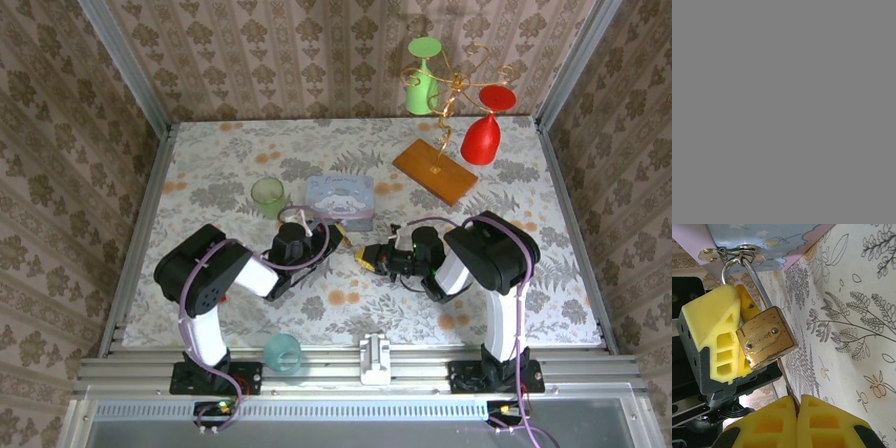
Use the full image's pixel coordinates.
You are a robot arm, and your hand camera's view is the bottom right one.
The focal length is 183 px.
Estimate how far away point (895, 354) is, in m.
0.066
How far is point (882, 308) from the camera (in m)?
0.069
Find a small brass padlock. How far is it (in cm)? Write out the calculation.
Position in the image: (766, 343)
Opposite edges: (742, 349), (788, 325)
Size in pixels = √((788 − 742)² + (349 − 325)²) = 52 px
Real size ≈ 2.9 cm
Distance from the camera = focal length × real size / size in pixels = 183 × 2.9 / 52 = 10.2 cm
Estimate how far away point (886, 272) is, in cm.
6.4
